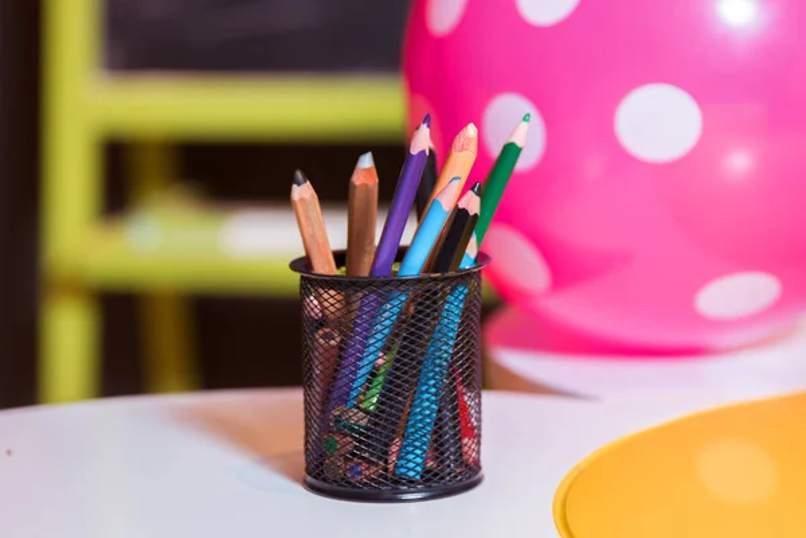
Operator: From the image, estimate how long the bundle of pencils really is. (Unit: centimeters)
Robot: 15.6
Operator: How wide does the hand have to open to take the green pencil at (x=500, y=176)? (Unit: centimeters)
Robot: 0.9
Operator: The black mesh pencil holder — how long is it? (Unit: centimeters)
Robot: 10.6
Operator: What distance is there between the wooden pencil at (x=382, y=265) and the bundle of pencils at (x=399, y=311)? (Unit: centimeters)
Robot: 2.3
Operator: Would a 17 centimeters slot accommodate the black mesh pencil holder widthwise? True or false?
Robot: true
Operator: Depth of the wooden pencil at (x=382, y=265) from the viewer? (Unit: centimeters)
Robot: 80.9
